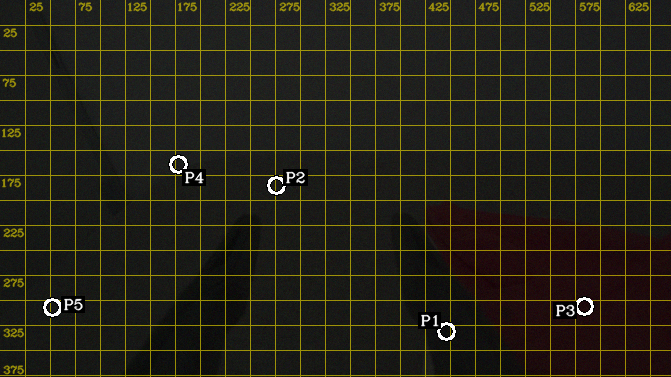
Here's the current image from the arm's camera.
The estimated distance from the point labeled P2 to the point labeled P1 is 348 mm.
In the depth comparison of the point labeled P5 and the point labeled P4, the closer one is the point labeled P5.
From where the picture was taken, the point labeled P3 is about 162 mm away.
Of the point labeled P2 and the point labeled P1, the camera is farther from the point labeled P2.
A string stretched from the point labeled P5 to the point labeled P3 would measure 387 mm.
